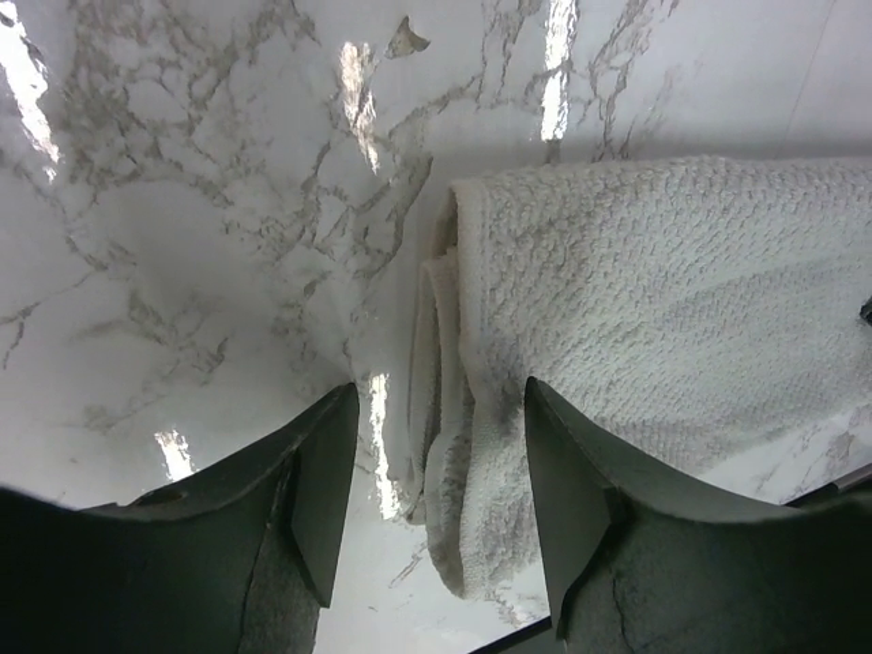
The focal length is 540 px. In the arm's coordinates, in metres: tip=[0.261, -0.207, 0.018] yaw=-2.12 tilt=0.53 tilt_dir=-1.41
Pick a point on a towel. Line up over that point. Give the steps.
Towel: at (686, 296)
Where the gripper would land: (437, 395)
Offset right in the image ≈ 0.080 m
Offset up in the image ≈ 0.017 m
Image right, in the arm's axes = (cos(yaw), sin(yaw)) = (cos(-2.12), sin(-2.12)) = (-0.522, -0.853)
Image up, in the arm's axes = (-sin(yaw), cos(yaw)) = (0.853, -0.522)
Move = offset right × image right + offset up × image up = 0.080 × (-0.522, -0.853) + 0.017 × (0.853, -0.522) = (-0.027, -0.077) m
New position = tip + move = (0.261, -0.207) + (-0.027, -0.077) = (0.234, -0.284) m
Distance to move = √((-0.027)² + (-0.077)²) = 0.082 m
Already lined up (within 0.02 m)? 0.082 ≥ 0.02, so no
